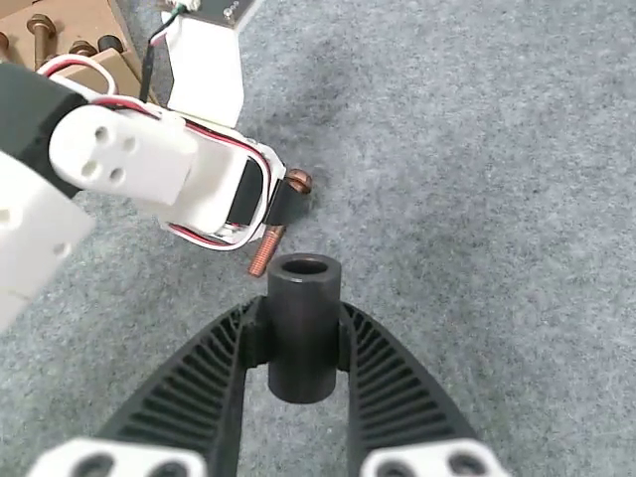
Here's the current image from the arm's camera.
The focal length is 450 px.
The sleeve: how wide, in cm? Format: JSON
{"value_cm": 1.8}

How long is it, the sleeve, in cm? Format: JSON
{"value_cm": 4.2}

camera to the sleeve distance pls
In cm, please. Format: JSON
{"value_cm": 11.9}

